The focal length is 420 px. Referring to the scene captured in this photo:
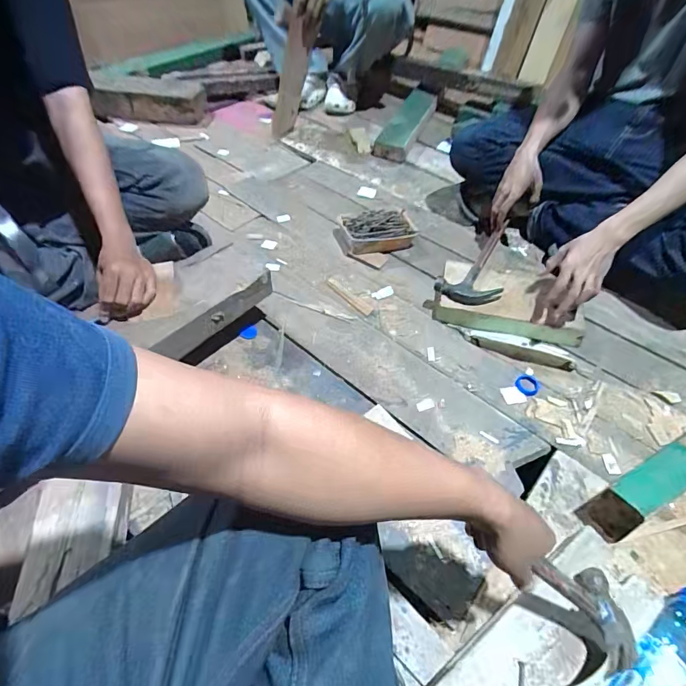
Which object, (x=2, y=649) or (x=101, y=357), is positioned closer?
(x=101, y=357)

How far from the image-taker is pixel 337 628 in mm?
353

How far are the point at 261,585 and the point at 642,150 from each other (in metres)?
1.08

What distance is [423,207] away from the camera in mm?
1124

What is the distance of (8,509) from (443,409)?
68.4 cm

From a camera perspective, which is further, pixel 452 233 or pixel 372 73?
pixel 372 73

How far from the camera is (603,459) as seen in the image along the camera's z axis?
0.70 metres

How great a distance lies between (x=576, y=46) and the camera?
2.928 feet

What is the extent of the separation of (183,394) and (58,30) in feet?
2.37

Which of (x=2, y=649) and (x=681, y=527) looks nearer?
(x=2, y=649)

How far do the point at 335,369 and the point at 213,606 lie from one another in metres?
0.49

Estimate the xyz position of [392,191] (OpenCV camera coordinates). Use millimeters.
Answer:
(132, -400, 1113)

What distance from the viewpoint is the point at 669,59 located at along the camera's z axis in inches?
32.70

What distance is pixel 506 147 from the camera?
0.94 metres

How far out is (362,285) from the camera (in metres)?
0.94

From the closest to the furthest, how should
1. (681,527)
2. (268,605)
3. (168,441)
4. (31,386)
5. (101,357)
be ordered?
1. (31,386)
2. (101,357)
3. (168,441)
4. (268,605)
5. (681,527)

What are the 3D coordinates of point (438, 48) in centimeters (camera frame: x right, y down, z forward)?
(40.2, -124.2, 177.8)

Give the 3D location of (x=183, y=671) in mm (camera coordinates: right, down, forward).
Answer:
(-119, 246, 316)

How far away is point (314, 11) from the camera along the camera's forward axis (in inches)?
43.31

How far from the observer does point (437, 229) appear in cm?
107.5

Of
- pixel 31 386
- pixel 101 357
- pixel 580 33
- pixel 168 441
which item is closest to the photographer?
pixel 31 386

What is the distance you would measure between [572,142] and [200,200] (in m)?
0.79

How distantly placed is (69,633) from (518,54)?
6.441 feet
